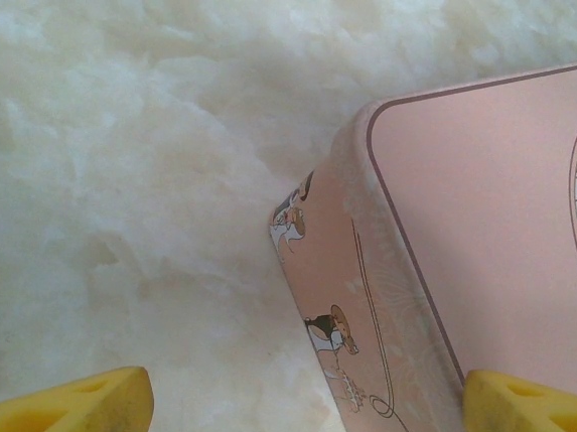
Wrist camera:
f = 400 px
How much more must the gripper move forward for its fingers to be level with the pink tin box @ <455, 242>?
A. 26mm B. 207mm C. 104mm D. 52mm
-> A
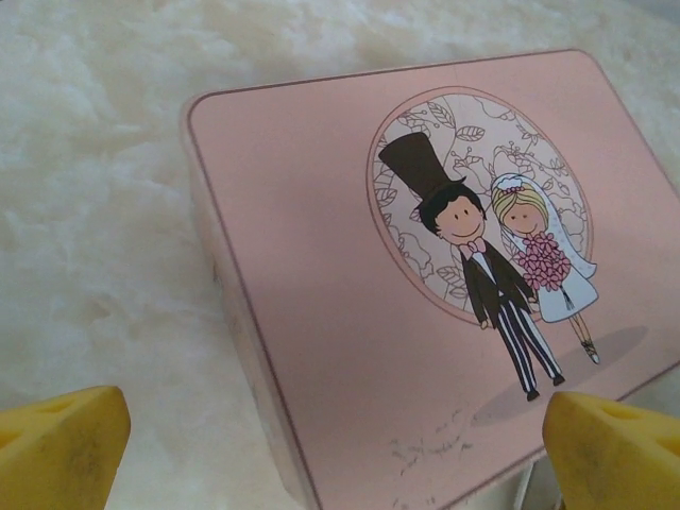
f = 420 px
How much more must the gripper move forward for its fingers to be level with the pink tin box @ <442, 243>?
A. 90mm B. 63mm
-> A
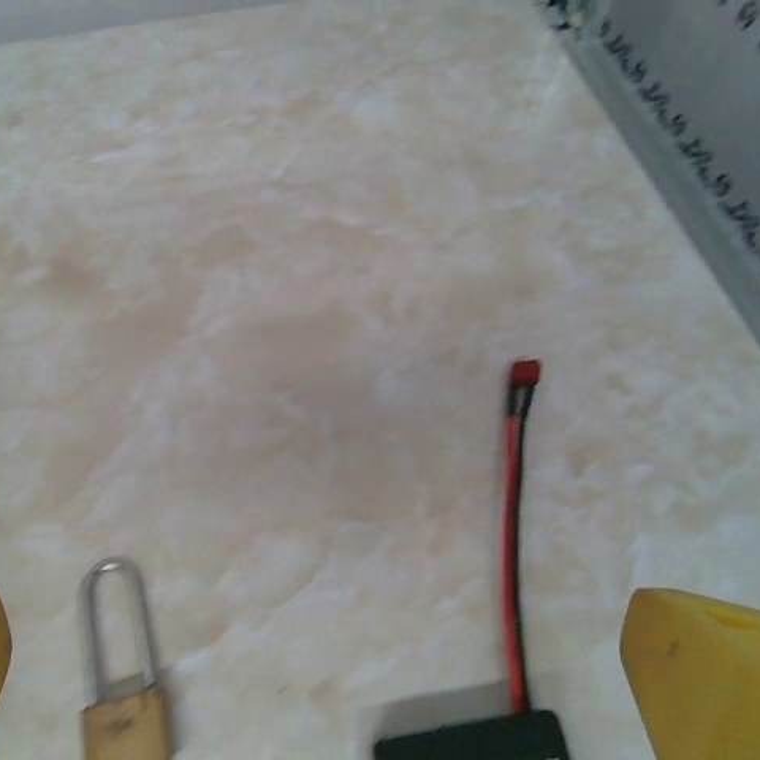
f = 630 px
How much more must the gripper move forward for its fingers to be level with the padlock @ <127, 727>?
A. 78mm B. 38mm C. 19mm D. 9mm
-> A
